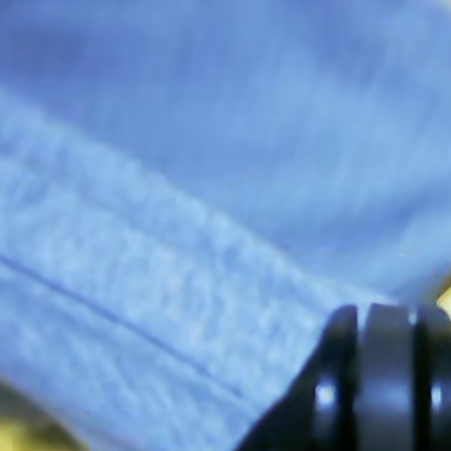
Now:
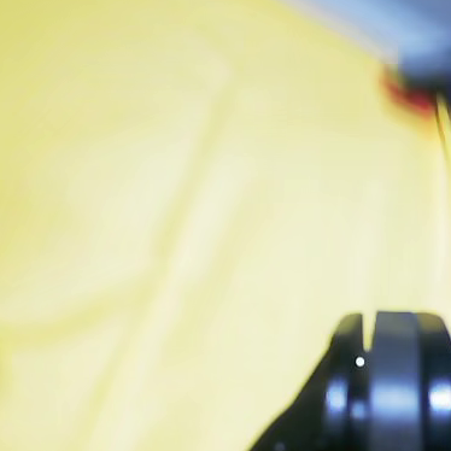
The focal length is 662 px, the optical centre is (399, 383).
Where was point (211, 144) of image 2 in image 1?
out of view
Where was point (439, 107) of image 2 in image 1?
out of view
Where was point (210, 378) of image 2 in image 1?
out of view
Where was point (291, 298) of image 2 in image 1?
out of view
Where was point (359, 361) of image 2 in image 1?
on the gripper
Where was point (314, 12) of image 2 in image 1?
out of view
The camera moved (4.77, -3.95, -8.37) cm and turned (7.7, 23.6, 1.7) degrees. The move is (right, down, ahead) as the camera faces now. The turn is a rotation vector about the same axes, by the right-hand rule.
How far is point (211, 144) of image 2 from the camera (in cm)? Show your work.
In image 1: out of view, so can't triangulate
Depth by eye ≈ 48.1 cm
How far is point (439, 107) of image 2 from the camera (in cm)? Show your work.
In image 1: out of view, so can't triangulate
Depth by eye ≈ 58.2 cm
